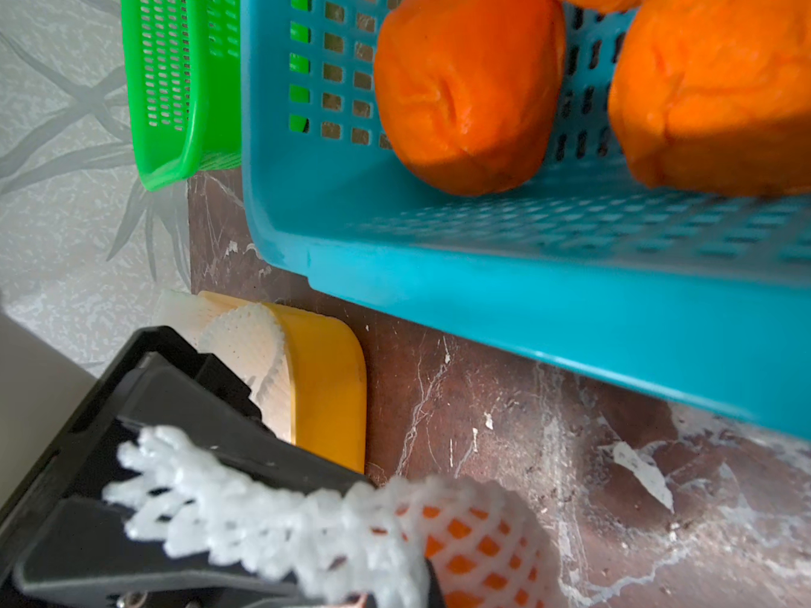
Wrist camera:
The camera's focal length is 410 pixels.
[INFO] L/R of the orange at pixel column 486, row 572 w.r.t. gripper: right
